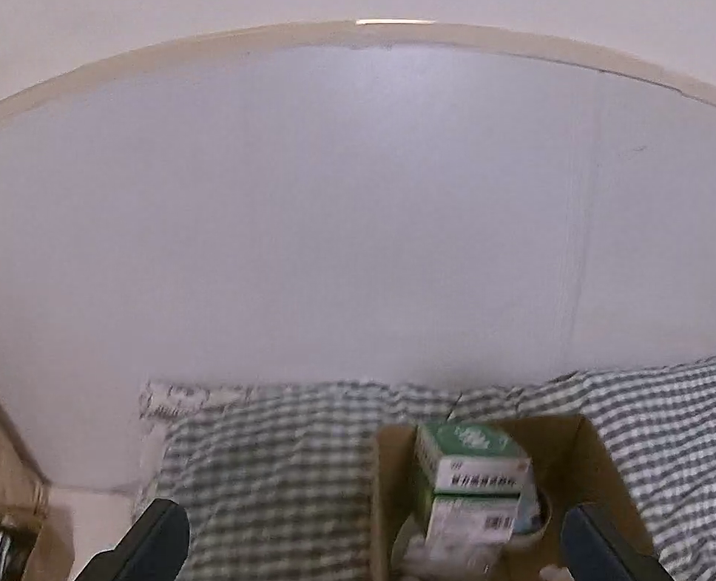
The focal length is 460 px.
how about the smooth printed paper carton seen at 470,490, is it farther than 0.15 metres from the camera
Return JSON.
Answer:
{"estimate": true}
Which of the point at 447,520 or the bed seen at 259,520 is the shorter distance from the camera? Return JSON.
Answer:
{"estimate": "point at 447,520"}
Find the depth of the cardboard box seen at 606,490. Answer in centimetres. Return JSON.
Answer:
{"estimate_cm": 32.9}
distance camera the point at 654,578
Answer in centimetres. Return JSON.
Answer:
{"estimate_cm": 5.6}
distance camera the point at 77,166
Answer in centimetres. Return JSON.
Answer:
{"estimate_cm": 43.0}
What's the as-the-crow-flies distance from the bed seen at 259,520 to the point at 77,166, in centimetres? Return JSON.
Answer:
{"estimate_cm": 42.5}
